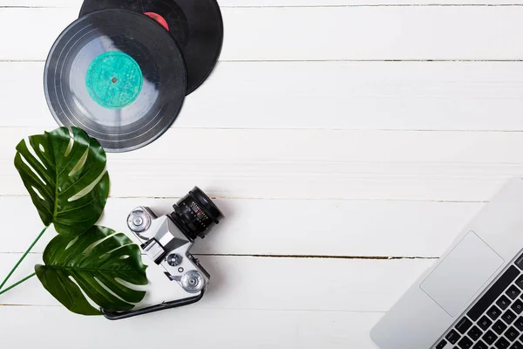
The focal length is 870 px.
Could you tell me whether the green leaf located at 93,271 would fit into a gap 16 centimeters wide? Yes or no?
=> yes
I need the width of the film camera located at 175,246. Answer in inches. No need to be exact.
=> around 4 inches
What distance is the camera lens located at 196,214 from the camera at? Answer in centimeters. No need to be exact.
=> around 108 centimeters
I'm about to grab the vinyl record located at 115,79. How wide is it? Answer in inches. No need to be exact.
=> around 7 inches
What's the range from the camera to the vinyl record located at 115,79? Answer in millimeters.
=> around 1135 millimeters
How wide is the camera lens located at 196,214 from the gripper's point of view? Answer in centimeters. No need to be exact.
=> around 6 centimeters
